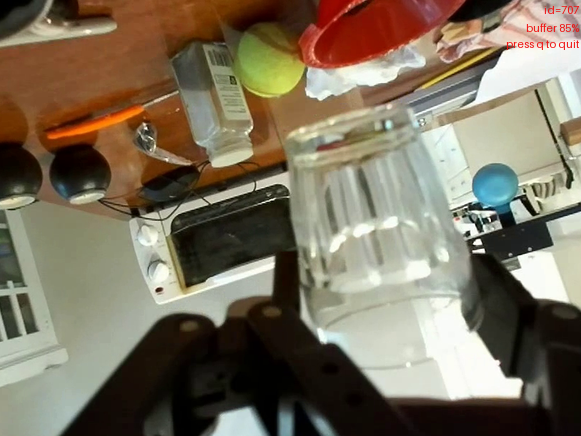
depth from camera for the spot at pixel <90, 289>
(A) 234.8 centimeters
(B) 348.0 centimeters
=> (A)
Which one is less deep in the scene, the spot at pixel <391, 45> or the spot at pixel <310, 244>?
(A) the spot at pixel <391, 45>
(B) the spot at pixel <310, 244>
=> (B)
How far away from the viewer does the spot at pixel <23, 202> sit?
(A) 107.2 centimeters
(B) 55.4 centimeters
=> (B)
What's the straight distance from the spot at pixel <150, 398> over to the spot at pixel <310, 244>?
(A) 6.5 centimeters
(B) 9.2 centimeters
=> (A)
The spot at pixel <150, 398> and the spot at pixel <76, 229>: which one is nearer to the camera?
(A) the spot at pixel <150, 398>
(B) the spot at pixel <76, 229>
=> (A)
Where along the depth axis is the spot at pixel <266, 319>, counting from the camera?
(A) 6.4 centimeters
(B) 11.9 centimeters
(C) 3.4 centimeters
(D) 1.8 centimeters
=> (B)
